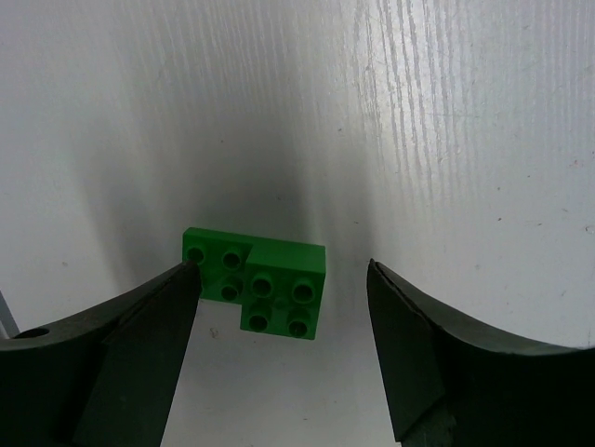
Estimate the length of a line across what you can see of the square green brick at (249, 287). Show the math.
Physical size ≈ 3.9 cm
Opposite edges: (244, 329), (256, 238)
Size in pixels = √((256 − 244)² + (329 − 238)²) = 92 px
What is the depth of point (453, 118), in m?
0.146
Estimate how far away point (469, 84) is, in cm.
14.1
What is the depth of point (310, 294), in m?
0.140
